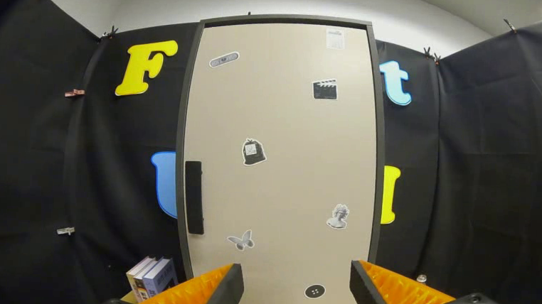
* **farther item, the spot at (454, 289) vs the shoe cabinet seen at (281, 172):** the spot at (454, 289)
* **the shoe cabinet seen at (281, 172) to the spot at (454, 289) straight line:** 108.1 cm
* **farther target (the dark vertical handle seen at (193, 198), the spot at (158, 72)):** the spot at (158, 72)
* **camera depth of the spot at (393, 100):** 89.4 cm
* **the spot at (144, 112) depth estimate:** 88.9 cm
